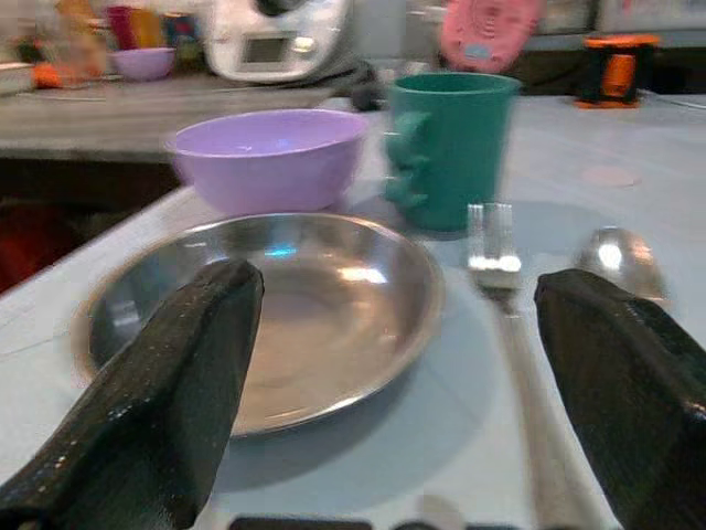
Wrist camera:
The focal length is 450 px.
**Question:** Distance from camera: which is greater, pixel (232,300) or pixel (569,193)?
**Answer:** Pixel (569,193).

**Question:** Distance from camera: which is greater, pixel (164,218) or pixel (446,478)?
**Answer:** Pixel (164,218).

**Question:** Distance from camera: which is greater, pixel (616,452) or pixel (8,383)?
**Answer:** Pixel (8,383).

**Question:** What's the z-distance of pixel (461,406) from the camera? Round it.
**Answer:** 0.17 metres.

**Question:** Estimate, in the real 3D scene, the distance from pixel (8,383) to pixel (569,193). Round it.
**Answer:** 0.37 metres.

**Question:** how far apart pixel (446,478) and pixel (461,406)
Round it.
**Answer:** 0.03 metres.

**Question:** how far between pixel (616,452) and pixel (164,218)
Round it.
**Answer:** 0.34 metres.

